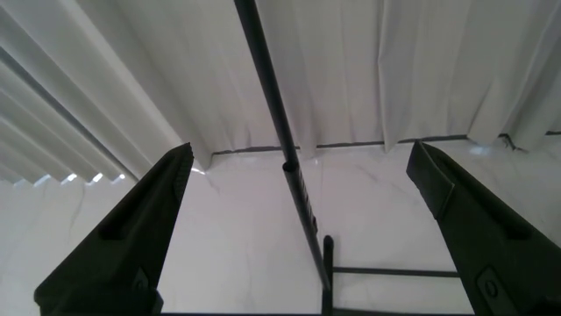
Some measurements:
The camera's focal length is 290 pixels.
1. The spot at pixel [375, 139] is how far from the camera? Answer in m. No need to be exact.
That's 1.32 meters.
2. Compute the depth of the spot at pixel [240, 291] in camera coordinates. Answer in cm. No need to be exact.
Maybe 108 centimeters.
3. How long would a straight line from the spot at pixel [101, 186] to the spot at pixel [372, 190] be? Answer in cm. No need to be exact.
144 centimeters
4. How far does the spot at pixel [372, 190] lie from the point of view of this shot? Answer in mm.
That's 1209 millimeters.
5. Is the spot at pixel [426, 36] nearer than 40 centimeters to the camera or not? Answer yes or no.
no
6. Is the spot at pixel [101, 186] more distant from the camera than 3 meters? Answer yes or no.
no
